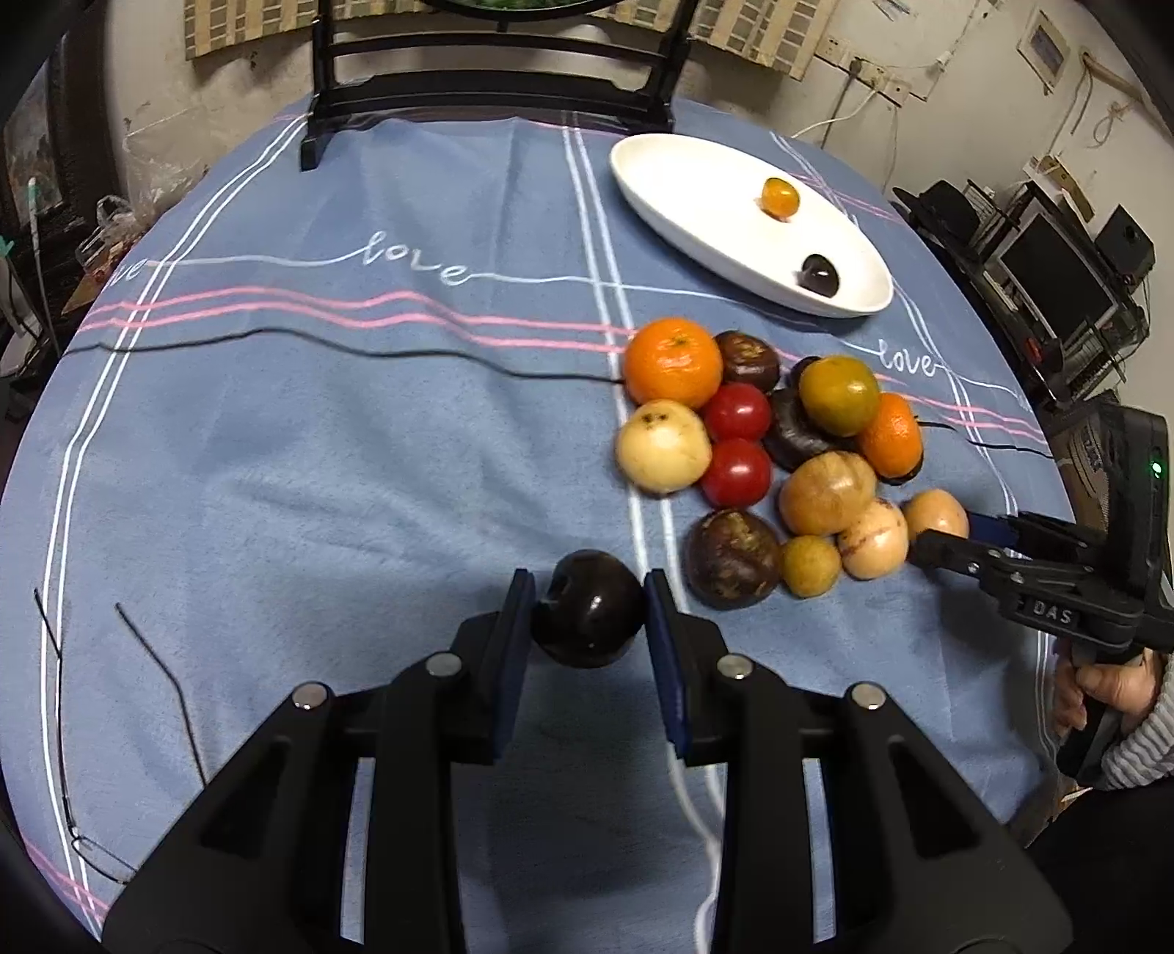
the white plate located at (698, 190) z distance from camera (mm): 337
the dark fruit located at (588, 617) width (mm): 25
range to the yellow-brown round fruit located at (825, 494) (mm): 169
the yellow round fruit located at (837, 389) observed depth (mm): 179
